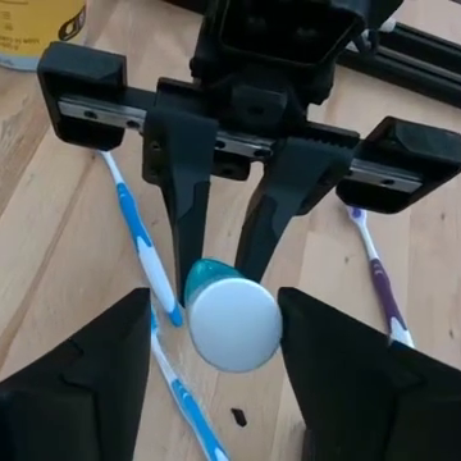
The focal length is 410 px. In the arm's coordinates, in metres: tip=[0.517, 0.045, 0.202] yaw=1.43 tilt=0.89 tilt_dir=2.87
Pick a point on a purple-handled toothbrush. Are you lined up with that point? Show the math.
Purple-handled toothbrush: pixel (383, 293)
Going straight down, the gripper lands at: (213, 302)
Gap right in the picture ≈ 0.188 m
Gap up in the picture ≈ 0.083 m
Picture right, in the arm's axes = (cos(yaw), sin(yaw)) = (cos(1.43), sin(1.43)) = (0.140, 0.990)
Picture up, in the arm's axes = (-sin(yaw), cos(yaw)) = (-0.990, 0.140)
Move = gap right × picture right + gap up × picture up = 0.188 × (0.140, 0.990) + 0.083 × (-0.990, 0.140) = (-0.056, 0.198) m
Goal = tip + move = (0.517, 0.045) + (-0.056, 0.198) = (0.461, 0.243) m
Length of the move = √((-0.056)² + 0.198²) = 0.206 m
Lined up (within 0.02 m)? 0.206 ≥ 0.02, so no
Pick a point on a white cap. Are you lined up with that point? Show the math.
White cap: pixel (236, 318)
Going straight down, the gripper lands at: (213, 302)
Gap right in the picture ≈ 0.003 m
Gap up in the picture ≈ -0.008 m
Picture right, in the arm's axes = (cos(yaw), sin(yaw)) = (cos(1.43), sin(1.43)) = (0.140, 0.990)
Picture up, in the arm's axes = (-sin(yaw), cos(yaw)) = (-0.990, 0.140)
Move = gap right × picture right + gap up × picture up = 0.003 × (0.140, 0.990) + (-0.008) × (-0.990, 0.140) = (0.008, 0.002) m
Goal = tip + move = (0.517, 0.045) + (0.008, 0.002) = (0.525, 0.047) m
Length of the move = √(0.008² + 0.002²) = 0.008 m
Lined up (within 0.02 m)? 0.008 < 0.02, so yes
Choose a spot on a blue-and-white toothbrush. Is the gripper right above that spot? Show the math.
Blue-and-white toothbrush: pixel (144, 247)
Going straight down, the gripper lands at: (213, 302)
Gap right in the picture ≈ -0.006 m
Gap up in the picture ≈ 0.103 m
Picture right, in the arm's axes = (cos(yaw), sin(yaw)) = (cos(1.43), sin(1.43)) = (0.140, 0.990)
Picture up, in the arm's axes = (-sin(yaw), cos(yaw)) = (-0.990, 0.140)
Move = gap right × picture right + gap up × picture up = -0.006 × (0.140, 0.990) + 0.103 × (-0.990, 0.140) = (-0.103, 0.008) m
Goal = tip + move = (0.517, 0.045) + (-0.103, 0.008) = (0.414, 0.053) m
Length of the move = √((-0.103)² + 0.008²) = 0.103 m
Lined up (within 0.02 m)? 0.103 ≥ 0.02, so no
